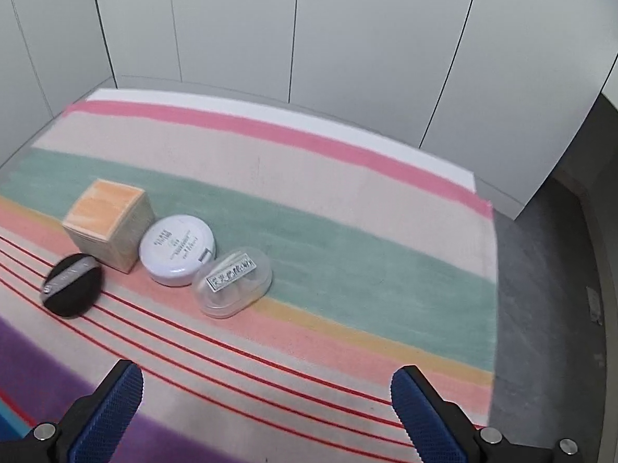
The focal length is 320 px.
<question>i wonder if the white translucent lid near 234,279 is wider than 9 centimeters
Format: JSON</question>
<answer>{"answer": false}</answer>
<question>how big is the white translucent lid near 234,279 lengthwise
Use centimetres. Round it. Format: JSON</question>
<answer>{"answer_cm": 6}</answer>
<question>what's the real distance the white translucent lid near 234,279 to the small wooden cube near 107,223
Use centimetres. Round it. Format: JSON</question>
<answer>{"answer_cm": 10}</answer>
